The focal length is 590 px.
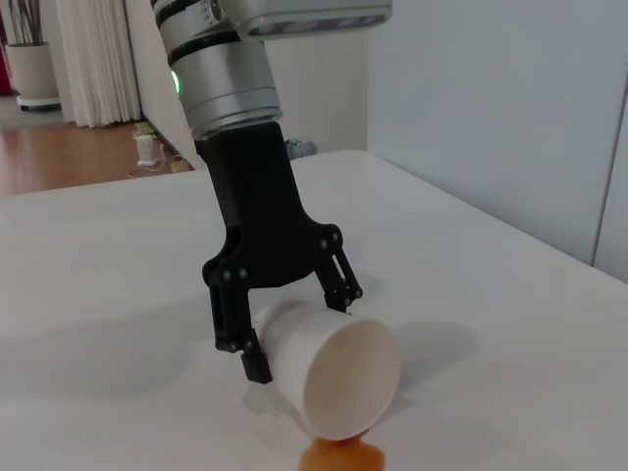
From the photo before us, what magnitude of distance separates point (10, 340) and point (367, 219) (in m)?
0.344

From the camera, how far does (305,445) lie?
33.4cm

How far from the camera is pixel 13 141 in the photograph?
114.92 inches

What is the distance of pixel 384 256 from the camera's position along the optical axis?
0.542 meters

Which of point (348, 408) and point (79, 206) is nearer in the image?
point (348, 408)

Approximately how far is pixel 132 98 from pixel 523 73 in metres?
2.940

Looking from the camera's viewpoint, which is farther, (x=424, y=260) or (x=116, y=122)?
(x=116, y=122)

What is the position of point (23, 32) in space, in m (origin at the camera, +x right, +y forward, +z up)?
(-1.588, 3.199, 1.091)

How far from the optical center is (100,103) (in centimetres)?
311.7

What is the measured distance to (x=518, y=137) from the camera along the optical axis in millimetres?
563

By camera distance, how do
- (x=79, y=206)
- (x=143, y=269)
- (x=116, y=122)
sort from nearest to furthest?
(x=143, y=269) < (x=79, y=206) < (x=116, y=122)

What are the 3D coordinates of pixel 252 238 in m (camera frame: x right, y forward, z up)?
(-0.034, 0.295, -0.001)

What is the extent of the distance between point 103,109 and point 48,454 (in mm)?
3073

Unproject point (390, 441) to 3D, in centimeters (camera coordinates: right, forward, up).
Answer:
(3.9, 33.5, -11.5)

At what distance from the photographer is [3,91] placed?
3.667 m

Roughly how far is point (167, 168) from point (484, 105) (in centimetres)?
207.8

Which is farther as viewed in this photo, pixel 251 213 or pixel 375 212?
pixel 375 212

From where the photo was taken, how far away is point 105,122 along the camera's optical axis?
3158 mm

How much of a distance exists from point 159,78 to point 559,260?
220.0cm

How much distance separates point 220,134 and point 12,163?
2.694m

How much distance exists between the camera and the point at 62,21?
114.12 inches

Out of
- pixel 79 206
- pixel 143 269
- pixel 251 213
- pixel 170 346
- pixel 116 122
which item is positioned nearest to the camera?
pixel 251 213

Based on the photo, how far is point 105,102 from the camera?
3.127m
